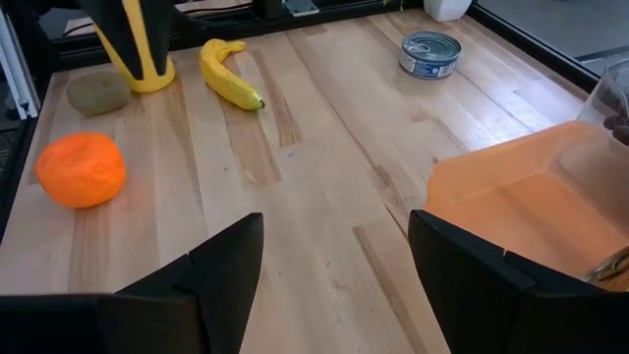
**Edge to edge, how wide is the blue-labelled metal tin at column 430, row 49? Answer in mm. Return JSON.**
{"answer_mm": 77}

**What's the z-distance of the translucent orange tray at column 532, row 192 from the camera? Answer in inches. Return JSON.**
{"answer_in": 13.1}

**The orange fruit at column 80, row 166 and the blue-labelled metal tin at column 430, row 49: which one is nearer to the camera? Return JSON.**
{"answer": "orange fruit"}

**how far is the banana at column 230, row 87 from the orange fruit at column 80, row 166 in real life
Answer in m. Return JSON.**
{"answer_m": 0.197}

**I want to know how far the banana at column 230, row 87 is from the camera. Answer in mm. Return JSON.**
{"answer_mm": 419}

